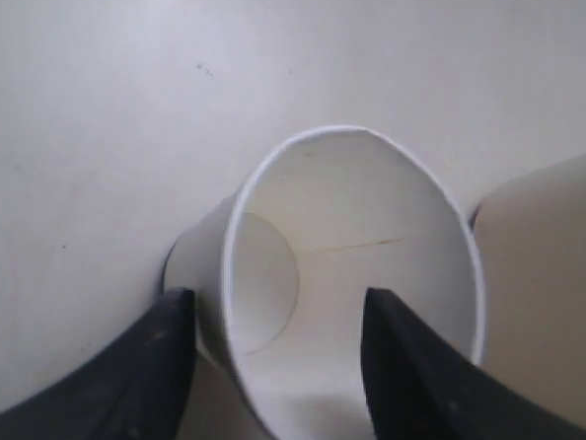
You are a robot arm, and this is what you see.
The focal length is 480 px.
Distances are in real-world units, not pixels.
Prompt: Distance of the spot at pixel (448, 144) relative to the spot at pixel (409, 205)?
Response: 5.0 inches.

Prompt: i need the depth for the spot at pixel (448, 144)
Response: 10.0 inches.

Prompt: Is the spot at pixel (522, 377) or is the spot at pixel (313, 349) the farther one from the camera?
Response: The spot at pixel (522, 377).

